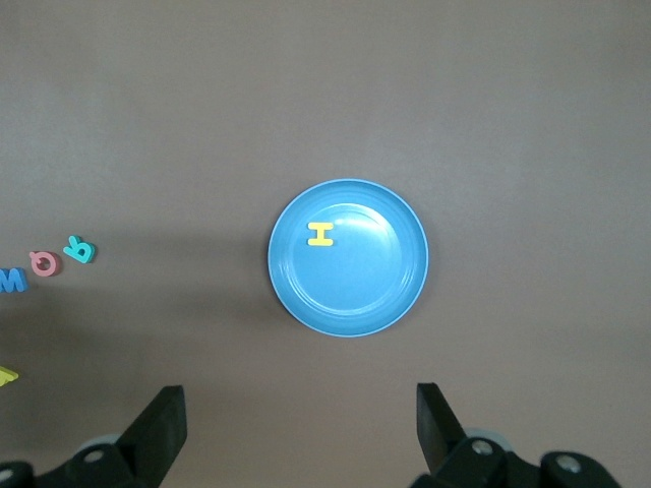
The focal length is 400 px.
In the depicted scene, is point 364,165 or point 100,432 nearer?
point 364,165

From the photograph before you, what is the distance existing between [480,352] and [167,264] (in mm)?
427

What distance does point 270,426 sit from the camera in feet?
1.739

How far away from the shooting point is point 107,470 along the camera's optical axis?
0.317ft

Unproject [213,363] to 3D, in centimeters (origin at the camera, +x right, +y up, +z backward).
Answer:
(-15.3, -15.8, -52.5)

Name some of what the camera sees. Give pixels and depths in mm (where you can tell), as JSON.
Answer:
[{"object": "blue plate", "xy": [366, 280], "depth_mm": 504}, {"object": "yellow letter", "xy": [5, 377]}]

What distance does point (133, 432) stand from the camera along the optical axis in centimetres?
11.5

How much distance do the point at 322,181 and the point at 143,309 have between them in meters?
0.291

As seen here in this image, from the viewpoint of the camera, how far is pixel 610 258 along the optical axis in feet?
1.648

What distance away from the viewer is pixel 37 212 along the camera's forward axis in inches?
20.17

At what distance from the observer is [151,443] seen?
0.120 meters

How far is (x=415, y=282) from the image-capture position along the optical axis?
492 millimetres

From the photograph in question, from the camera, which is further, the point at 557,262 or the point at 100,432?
the point at 100,432

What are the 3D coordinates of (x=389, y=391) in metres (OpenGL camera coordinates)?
(0.082, -0.195, -0.522)

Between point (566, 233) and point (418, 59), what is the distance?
11.42 inches

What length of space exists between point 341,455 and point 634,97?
1.958 ft

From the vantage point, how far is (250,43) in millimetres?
490
